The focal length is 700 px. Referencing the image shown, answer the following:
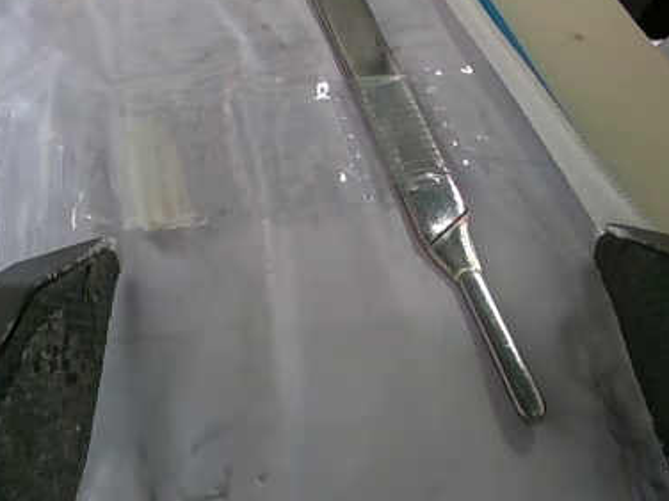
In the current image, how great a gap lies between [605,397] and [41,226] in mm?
86

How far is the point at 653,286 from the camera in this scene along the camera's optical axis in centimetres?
8.8

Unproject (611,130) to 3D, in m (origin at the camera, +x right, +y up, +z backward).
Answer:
(0.052, 0.023, -0.133)

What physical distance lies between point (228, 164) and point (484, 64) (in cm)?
5.5

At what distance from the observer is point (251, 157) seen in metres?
0.120

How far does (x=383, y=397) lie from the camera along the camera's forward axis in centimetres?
9.4

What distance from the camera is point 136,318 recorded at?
0.328 feet

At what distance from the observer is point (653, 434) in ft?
0.309

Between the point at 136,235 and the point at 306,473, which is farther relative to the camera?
the point at 136,235

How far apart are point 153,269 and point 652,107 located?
0.100 meters

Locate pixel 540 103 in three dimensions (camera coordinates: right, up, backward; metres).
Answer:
(0.038, 0.027, -0.128)

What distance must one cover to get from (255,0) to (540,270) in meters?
0.084

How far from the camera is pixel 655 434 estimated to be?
9.4 cm

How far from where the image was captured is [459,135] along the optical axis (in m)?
0.124

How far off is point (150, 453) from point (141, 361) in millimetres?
13

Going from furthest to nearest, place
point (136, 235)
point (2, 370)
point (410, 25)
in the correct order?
point (410, 25)
point (136, 235)
point (2, 370)

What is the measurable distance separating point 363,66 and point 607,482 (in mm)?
83

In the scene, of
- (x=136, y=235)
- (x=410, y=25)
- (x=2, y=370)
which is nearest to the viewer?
(x=2, y=370)

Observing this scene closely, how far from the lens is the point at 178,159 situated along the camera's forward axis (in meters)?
0.118

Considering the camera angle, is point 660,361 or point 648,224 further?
point 648,224

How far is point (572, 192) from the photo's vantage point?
0.381 ft

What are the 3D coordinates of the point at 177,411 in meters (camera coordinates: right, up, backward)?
(-0.021, -0.021, -0.093)
